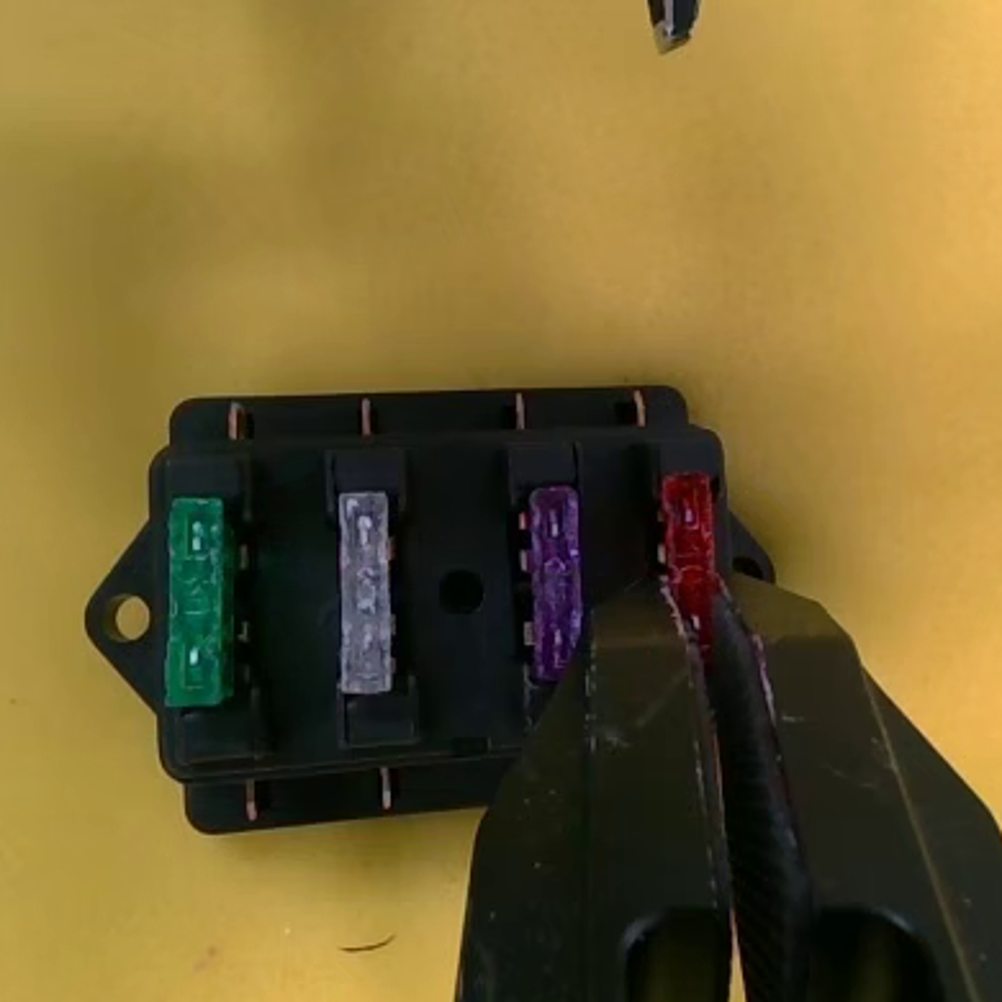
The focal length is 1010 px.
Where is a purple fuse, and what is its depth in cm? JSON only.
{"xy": [556, 507], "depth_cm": 11.6}
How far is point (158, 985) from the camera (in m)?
0.120
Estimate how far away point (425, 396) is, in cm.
12.8
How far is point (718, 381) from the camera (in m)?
0.134
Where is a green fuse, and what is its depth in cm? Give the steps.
Pixel: (201, 538)
Edges: (198, 705), (202, 500)
Apparent size = sqrt((202 - 198)**2 + (705 - 500)**2) = 205 px
Actual size ~ 2.2 cm
Depth = focal length * actual size / apparent size = 1010 * 2.2 / 205 = 10.8 cm
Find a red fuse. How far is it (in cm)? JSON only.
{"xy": [687, 492], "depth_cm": 11.0}
